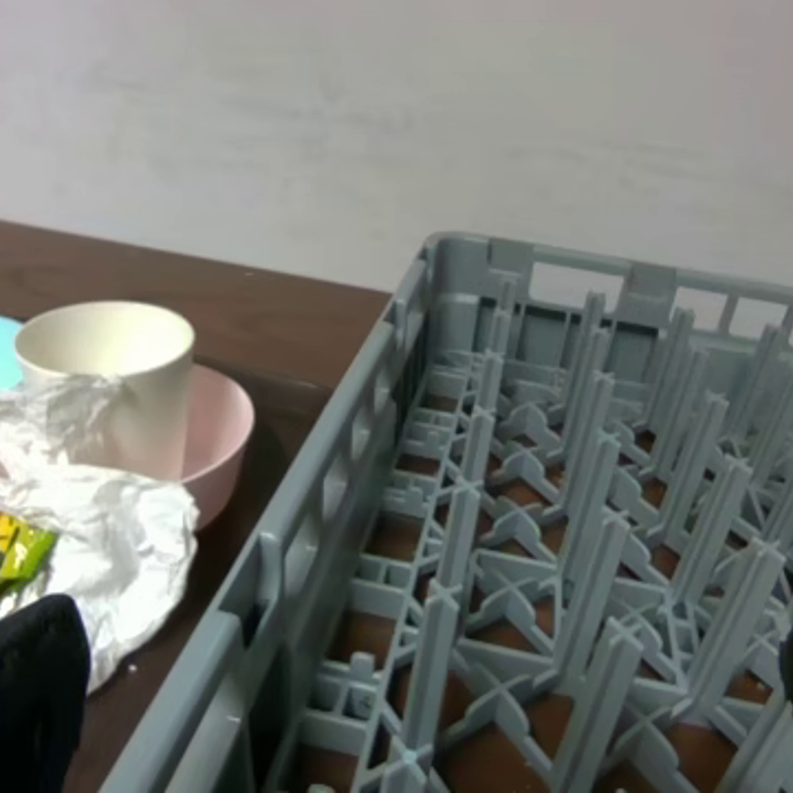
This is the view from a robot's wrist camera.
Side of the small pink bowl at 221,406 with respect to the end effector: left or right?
Left
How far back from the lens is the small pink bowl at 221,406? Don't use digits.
Three hundred seventy-nine millimetres
